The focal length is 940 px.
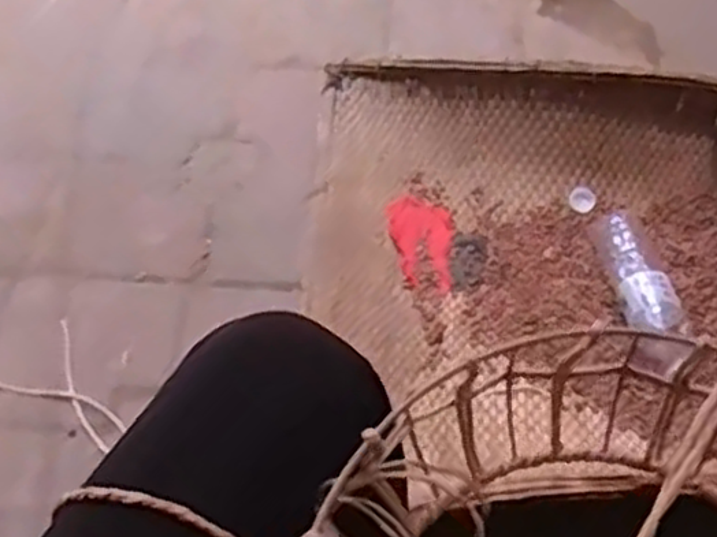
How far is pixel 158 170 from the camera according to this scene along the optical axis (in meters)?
1.26

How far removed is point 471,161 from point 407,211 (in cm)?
11.8

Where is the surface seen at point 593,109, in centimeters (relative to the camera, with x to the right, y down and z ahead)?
(30.3, -20.5, 119.5)

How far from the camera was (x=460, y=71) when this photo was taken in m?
1.23

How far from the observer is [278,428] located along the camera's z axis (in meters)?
0.50

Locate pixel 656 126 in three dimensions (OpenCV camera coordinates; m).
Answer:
(0.384, -0.184, 1.190)

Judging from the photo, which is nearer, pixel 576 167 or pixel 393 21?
pixel 576 167

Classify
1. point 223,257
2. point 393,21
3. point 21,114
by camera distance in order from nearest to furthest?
point 223,257 < point 21,114 < point 393,21

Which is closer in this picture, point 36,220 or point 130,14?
point 36,220

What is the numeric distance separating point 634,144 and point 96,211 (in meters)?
0.69

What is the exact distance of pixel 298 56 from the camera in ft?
4.61

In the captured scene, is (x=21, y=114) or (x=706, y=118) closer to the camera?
(x=706, y=118)

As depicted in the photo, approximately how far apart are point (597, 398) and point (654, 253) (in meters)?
0.24

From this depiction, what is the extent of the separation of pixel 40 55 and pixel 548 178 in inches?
30.26

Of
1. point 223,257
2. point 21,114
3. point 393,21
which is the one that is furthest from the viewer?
point 393,21

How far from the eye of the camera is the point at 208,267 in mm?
1154

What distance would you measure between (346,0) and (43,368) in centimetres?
76.8

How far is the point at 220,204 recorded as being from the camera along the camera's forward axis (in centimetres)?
122.2

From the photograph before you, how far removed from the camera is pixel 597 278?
1.12m

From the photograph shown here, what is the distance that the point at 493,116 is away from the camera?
1216 mm

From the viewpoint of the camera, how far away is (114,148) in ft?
4.23

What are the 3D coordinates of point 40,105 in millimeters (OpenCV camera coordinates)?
(-441, -227, 1341)

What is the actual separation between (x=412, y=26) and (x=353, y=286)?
0.56m
